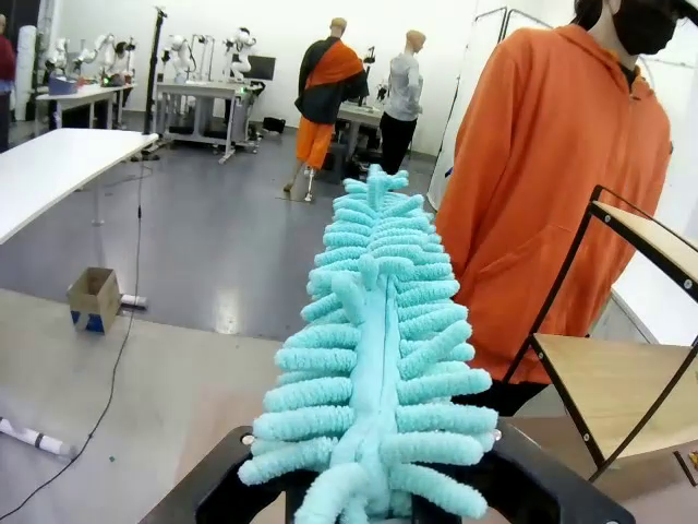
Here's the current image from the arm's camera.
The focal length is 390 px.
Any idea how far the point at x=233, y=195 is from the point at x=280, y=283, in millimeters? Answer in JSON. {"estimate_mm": 1452}
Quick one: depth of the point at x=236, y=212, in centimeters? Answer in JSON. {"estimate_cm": 308.2}
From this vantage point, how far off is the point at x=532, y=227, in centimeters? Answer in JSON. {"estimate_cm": 58.3}
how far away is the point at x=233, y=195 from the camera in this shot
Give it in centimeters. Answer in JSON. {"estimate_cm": 338.8}
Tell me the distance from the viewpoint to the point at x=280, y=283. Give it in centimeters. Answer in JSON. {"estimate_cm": 235.4}
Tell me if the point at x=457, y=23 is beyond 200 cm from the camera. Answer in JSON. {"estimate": true}
